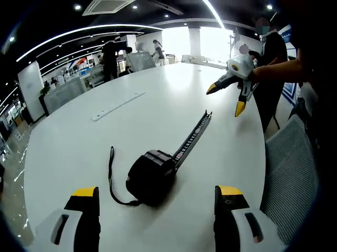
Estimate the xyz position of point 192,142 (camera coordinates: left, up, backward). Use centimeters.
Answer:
(-7.5, -2.4, -28.0)

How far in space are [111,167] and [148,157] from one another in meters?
0.135

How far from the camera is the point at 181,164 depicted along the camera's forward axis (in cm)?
23.5

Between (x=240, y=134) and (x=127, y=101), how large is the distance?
47.6 centimetres

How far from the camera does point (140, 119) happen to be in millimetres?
370

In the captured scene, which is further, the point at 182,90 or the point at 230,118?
the point at 182,90

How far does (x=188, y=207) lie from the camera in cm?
16.4

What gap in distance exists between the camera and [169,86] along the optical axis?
611 mm

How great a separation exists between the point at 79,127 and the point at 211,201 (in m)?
0.499

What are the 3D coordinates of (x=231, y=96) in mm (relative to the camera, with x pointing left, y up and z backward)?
(-372, 196, -503)

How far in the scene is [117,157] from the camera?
0.255m

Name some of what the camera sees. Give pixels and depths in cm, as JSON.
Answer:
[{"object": "case", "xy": [152, 175], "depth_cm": 13.9}]

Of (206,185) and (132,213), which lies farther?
(206,185)

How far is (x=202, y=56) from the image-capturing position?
402.0 cm

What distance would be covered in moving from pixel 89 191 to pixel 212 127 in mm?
336

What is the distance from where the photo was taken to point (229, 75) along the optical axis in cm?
29.3

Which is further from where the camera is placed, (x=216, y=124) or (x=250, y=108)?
(x=250, y=108)

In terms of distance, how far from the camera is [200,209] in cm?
15.7
